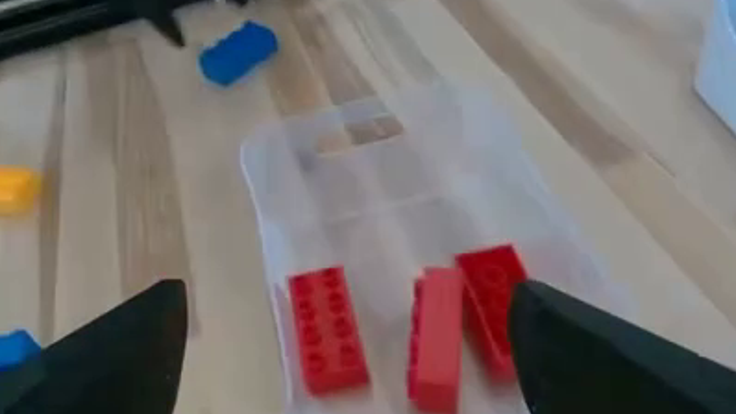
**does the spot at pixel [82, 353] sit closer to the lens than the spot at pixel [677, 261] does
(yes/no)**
Yes.

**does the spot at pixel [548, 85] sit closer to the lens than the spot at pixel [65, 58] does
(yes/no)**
Yes.

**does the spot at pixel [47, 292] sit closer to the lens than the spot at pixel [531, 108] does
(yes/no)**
Yes.

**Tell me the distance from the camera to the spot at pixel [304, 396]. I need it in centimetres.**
Roughly 30.7 centimeters.

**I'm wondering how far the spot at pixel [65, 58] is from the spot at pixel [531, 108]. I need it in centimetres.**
Roughly 43.8 centimeters.

